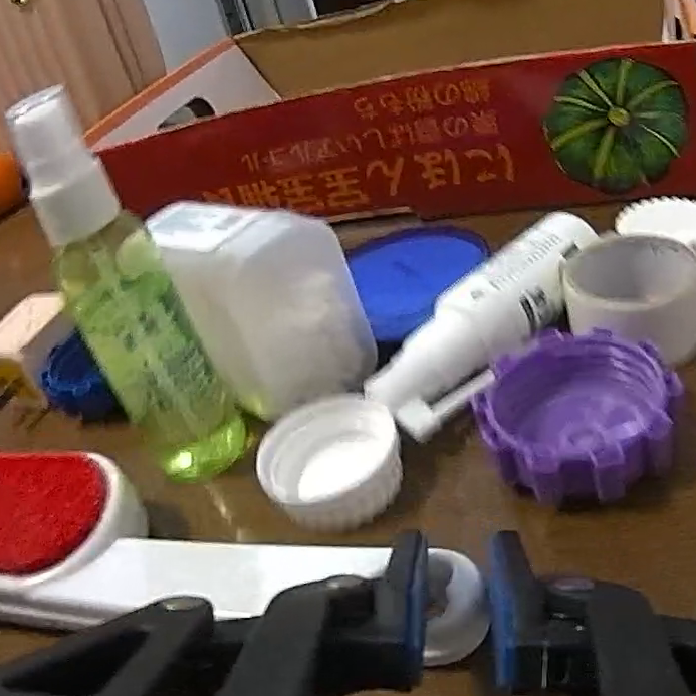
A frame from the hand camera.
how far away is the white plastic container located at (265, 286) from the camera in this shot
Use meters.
About 0.213 meters
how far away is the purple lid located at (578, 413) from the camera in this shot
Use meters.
About 0.196 meters
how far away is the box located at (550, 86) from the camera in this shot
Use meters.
About 0.287 meters
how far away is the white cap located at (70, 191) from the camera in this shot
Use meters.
About 0.179 meters
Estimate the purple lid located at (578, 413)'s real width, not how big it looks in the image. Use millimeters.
About 52 millimeters
